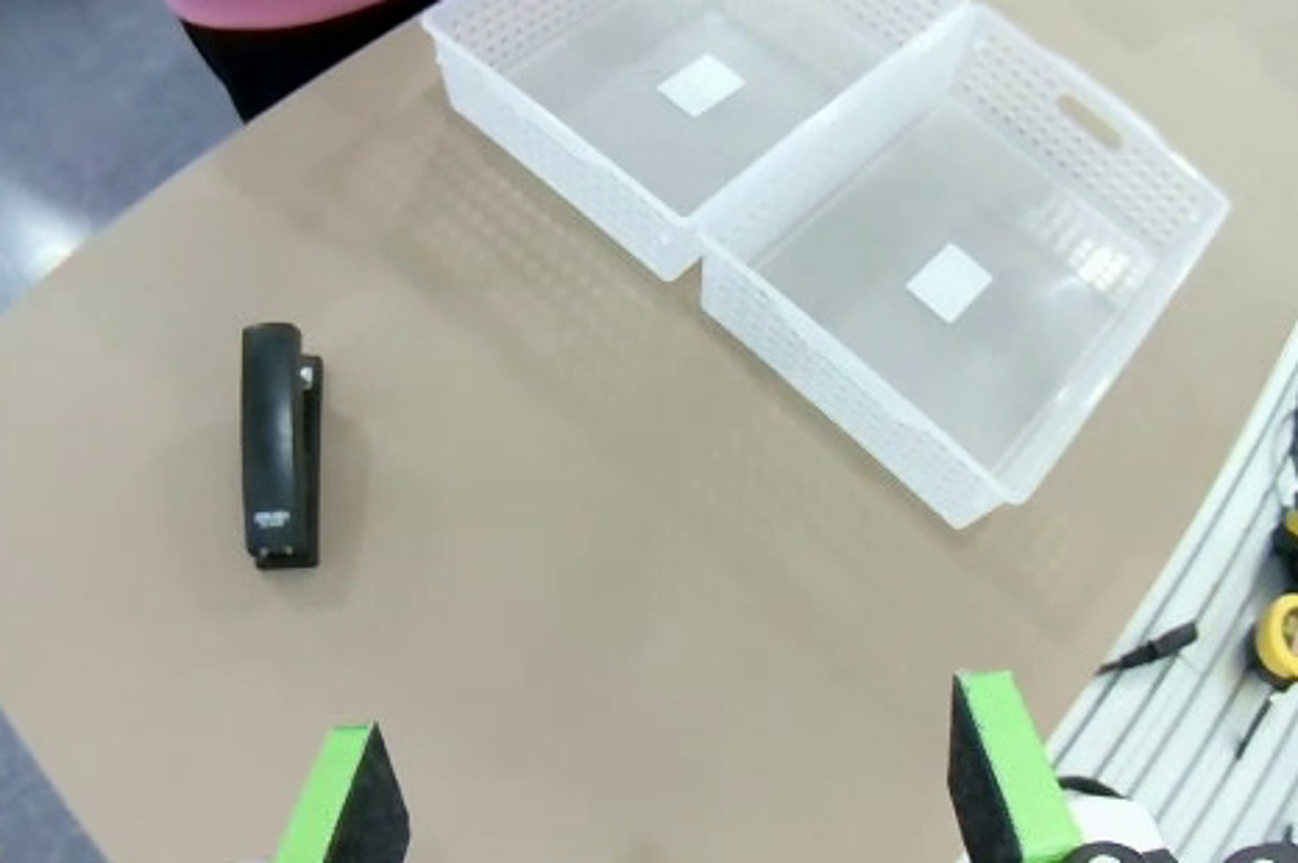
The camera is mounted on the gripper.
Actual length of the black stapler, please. close to 0.119 meters
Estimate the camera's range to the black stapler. Approximately 0.479 meters.
